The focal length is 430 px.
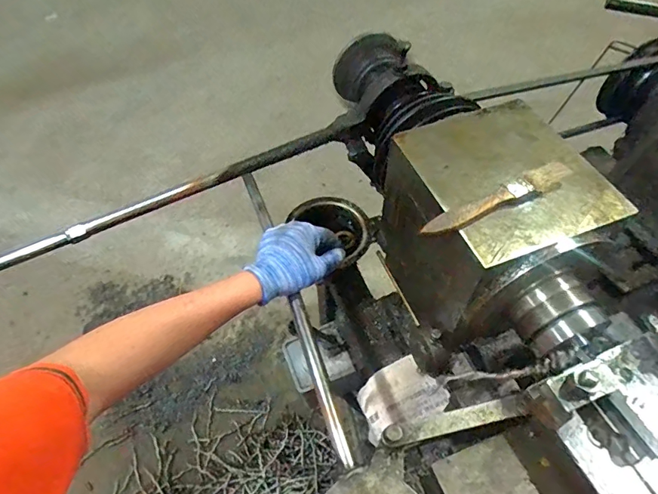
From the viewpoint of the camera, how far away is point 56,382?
1.053ft

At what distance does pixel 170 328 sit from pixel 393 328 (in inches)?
13.44

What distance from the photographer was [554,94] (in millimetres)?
1507

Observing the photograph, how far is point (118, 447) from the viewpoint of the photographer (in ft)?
4.007

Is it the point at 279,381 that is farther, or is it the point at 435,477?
the point at 279,381

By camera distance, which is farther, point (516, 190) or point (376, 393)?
point (376, 393)

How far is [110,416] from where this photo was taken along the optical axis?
126.6 cm

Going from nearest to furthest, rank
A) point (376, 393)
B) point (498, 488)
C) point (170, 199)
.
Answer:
point (498, 488) < point (170, 199) < point (376, 393)

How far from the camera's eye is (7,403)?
286 millimetres

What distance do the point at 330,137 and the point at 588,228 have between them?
32.6 cm

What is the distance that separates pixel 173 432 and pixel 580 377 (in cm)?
119.1

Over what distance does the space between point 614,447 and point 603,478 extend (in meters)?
0.027

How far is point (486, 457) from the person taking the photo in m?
0.392

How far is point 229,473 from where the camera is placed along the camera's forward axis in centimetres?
117.5

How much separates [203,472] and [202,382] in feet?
0.818

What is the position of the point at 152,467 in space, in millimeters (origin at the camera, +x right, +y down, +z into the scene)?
(-484, 602, 1188)

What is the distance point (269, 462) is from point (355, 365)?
0.681 metres

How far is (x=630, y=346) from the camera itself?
40.9cm

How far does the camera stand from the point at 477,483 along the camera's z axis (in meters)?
0.381

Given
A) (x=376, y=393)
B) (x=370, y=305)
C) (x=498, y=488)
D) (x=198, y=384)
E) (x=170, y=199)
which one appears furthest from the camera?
(x=198, y=384)

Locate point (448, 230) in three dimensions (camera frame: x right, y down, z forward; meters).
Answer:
(0.100, -0.014, 0.363)

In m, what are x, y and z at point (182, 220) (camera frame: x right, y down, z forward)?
(-0.544, -0.099, 1.610)

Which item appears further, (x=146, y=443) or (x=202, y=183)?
(x=146, y=443)
